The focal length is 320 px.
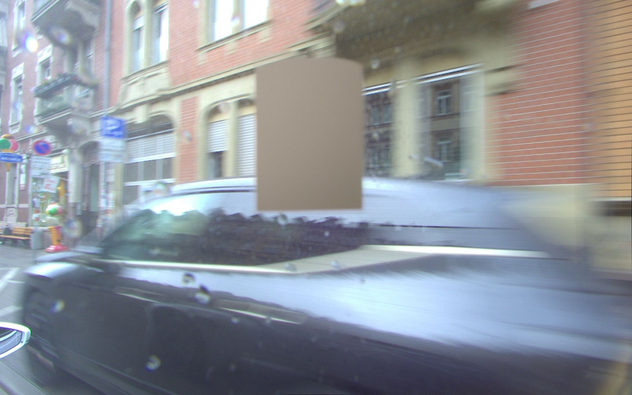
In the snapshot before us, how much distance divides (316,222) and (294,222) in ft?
0.39

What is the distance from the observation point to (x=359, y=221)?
1.56m

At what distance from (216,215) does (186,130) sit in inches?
283

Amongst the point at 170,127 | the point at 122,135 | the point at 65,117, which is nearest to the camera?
the point at 122,135

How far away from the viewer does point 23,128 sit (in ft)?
48.0

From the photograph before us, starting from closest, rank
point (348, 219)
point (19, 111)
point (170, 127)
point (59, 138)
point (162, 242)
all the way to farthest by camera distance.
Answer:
point (348, 219) < point (162, 242) < point (170, 127) < point (59, 138) < point (19, 111)

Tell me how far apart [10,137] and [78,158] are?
4.71 m

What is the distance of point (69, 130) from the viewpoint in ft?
39.5

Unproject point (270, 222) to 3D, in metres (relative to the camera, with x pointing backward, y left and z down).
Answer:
(-1.70, 0.24, 0.09)

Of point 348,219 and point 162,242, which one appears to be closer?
point 348,219

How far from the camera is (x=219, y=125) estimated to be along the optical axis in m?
7.91

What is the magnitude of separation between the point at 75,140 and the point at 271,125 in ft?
29.9

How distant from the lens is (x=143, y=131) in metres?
10.2

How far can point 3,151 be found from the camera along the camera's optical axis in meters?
16.0

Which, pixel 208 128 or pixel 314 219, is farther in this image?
pixel 208 128

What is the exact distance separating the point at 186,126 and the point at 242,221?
7.47 m

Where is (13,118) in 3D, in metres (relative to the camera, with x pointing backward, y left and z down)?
(-15.34, 14.40, -3.87)

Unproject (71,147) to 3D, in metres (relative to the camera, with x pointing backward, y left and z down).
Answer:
(-11.64, 8.80, -1.92)

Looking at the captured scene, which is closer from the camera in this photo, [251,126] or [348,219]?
[348,219]

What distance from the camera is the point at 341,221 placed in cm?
158

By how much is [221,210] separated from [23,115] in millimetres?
18341

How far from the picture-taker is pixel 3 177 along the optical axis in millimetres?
15851

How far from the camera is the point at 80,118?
35.0 ft
